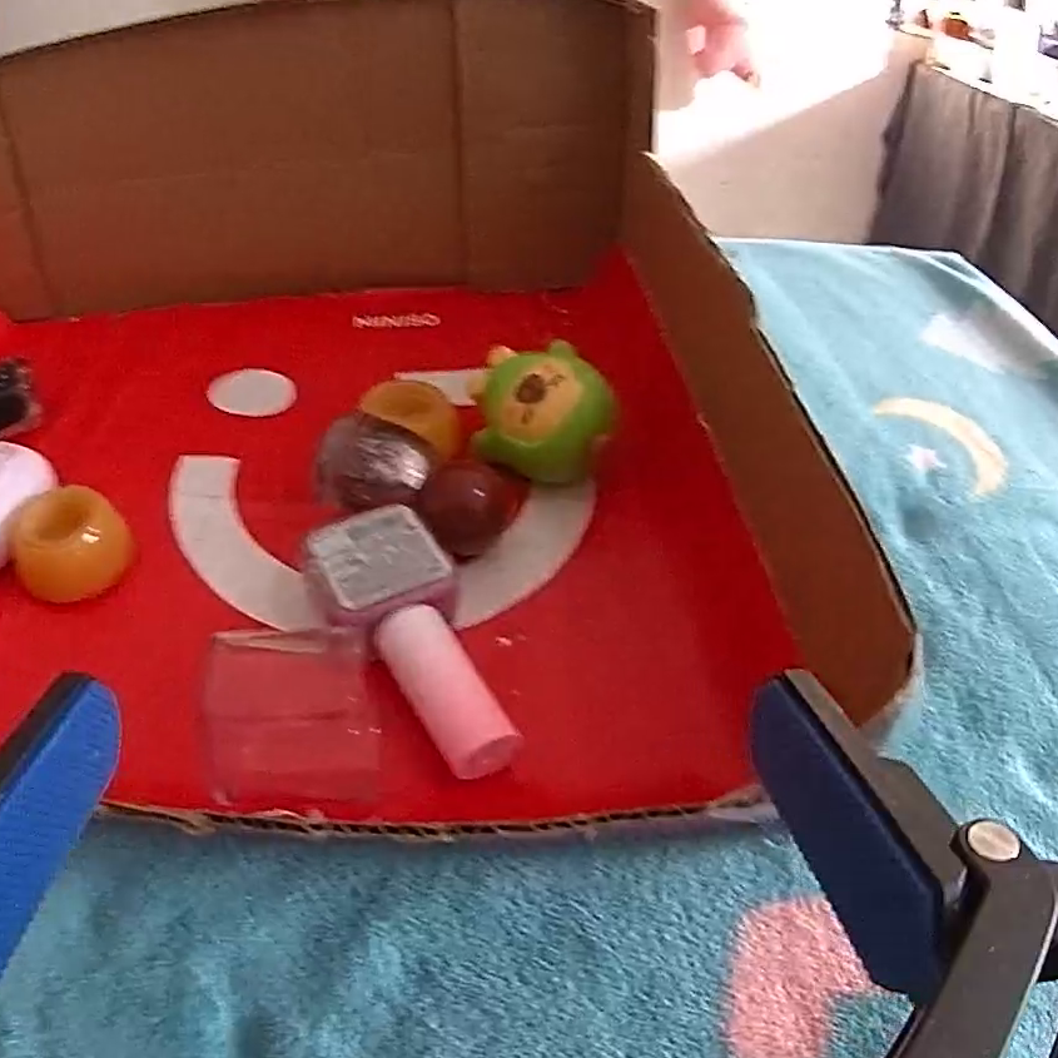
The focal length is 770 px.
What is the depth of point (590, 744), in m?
0.169
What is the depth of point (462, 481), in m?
0.212
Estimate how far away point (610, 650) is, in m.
0.190
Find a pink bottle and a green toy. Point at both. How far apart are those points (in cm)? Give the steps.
Pink bottle: pixel (377, 570), depth ≈ 18.9 cm
Green toy: pixel (551, 411), depth ≈ 22.5 cm
Offset across the image ≈ 6.4 cm
Depth offset = 22.5 - 18.9 = 3.6 cm
Straight-line distance = √(offset across the image² + depth offset²) = √(6.4² + 3.6²) = 7.3 cm
